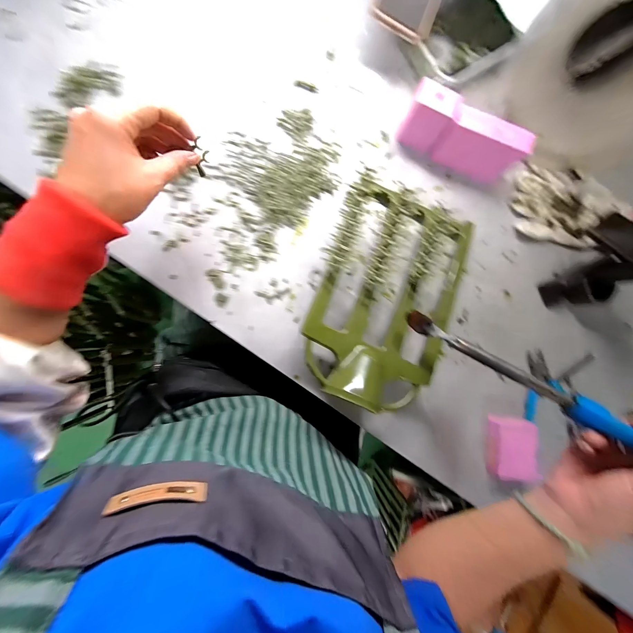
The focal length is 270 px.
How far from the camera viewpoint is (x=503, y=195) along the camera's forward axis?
1.395 feet

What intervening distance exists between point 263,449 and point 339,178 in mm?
373

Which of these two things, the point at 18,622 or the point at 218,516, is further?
the point at 218,516

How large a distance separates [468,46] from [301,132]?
0.994ft

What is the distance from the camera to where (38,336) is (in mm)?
234

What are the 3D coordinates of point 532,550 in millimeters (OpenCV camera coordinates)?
(220, 238, 275)

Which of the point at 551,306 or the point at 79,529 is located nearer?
the point at 79,529

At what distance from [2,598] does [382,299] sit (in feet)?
1.257

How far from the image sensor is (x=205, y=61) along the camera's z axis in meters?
0.393

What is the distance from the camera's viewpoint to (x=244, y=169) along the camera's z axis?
1.231 feet

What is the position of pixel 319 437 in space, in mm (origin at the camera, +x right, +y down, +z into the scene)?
(3, 154, 344)

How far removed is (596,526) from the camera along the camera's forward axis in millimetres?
245

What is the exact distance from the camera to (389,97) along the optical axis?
41.8cm

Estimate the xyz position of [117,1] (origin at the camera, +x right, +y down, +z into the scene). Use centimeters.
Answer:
(-27.5, -43.7, 37.5)

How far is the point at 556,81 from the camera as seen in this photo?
418mm

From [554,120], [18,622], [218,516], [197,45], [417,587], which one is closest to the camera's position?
[18,622]

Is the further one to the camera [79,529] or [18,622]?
[79,529]

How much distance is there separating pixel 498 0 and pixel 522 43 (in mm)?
71

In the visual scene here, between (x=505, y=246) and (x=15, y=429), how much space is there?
614 millimetres

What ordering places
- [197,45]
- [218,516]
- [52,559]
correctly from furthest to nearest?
[197,45], [218,516], [52,559]

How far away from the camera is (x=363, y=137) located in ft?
1.335

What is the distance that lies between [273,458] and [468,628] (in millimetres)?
667

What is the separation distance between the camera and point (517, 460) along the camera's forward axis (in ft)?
1.205
